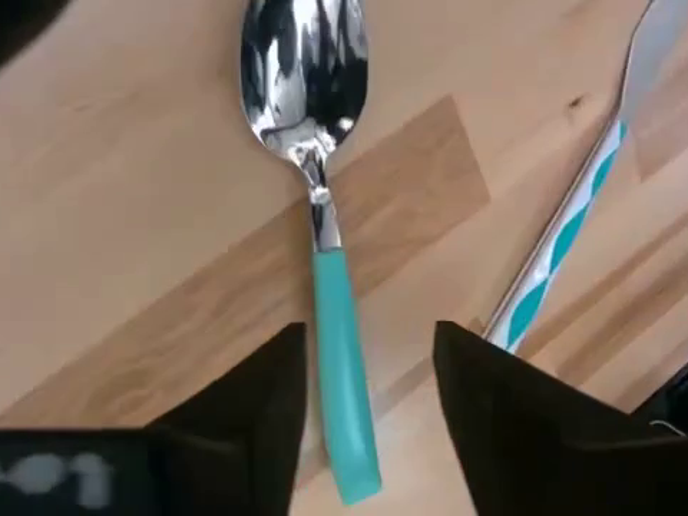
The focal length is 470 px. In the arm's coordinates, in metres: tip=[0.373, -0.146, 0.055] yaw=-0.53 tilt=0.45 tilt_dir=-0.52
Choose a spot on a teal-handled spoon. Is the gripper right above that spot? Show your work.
Teal-handled spoon: pixel (330, 287)
Spot straight below the gripper: (292, 268)
Error right in the image ≈ 0.009 m
Error up in the image ≈ -0.004 m
Image right, in the arm's axes = (cos(yaw), sin(yaw)) = (cos(-0.53), sin(-0.53)) = (0.863, -0.506)
Image up, in the arm's axes = (-sin(yaw), cos(yaw)) = (0.506, 0.863)
Move = error right · image right + error up · image up = 0.009 · (0.863, -0.506) + (-0.004) · (0.506, 0.863) = (0.006, -0.008) m
Target = tip + move = (0.373, -0.146) + (0.006, -0.008) = (0.379, -0.154) m
Distance to move = √(0.006² + (-0.008)²) = 0.010 m
Lined up (within 0.02 m)? 0.010 < 0.02, so yes
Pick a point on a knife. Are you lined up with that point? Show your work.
Knife: pixel (574, 228)
Spot straight below the gripper: (292, 268)
Error right in the image ≈ 0.120 m
Error up in the image ≈ 0.003 m
Image right, in the arm's axes = (cos(yaw), sin(yaw)) = (cos(-0.53), sin(-0.53)) = (0.863, -0.506)
Image up, in the arm's axes = (-sin(yaw), cos(yaw)) = (0.506, 0.863)
Move = error right · image right + error up · image up = 0.120 · (0.863, -0.506) + 0.003 · (0.506, 0.863) = (0.105, -0.058) m
Target = tip + move = (0.373, -0.146) + (0.105, -0.058) = (0.478, -0.204) m
Distance to move = √(0.105² + (-0.058)²) = 0.120 m
Lined up (within 0.02 m)? 0.120 ≥ 0.02, so no
